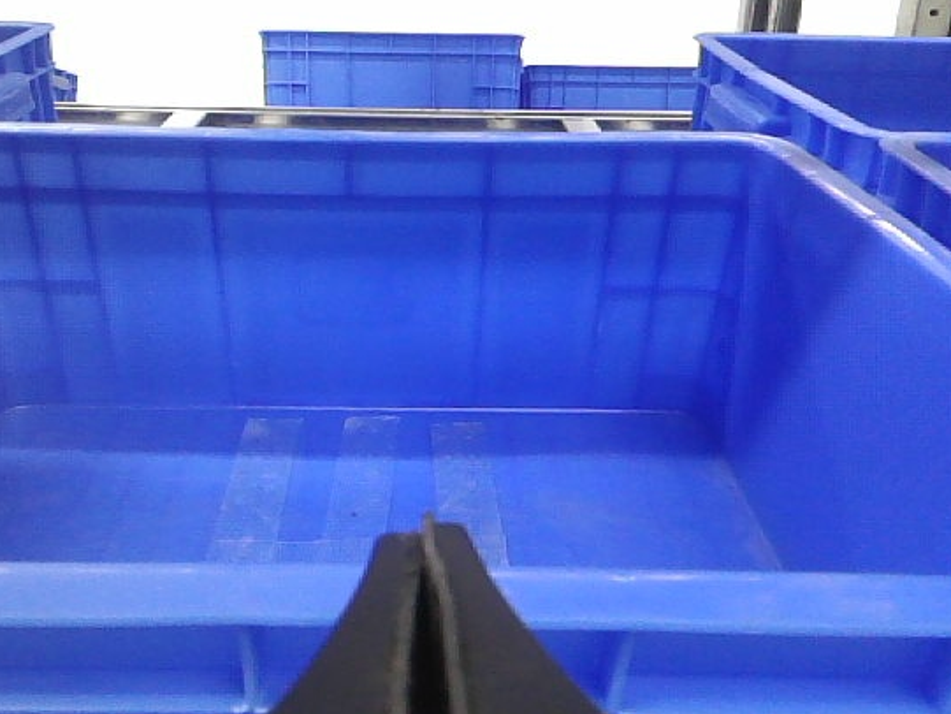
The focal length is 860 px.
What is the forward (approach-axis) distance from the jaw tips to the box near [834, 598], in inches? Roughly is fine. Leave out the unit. 1
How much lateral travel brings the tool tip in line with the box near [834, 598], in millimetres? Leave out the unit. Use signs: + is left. -73
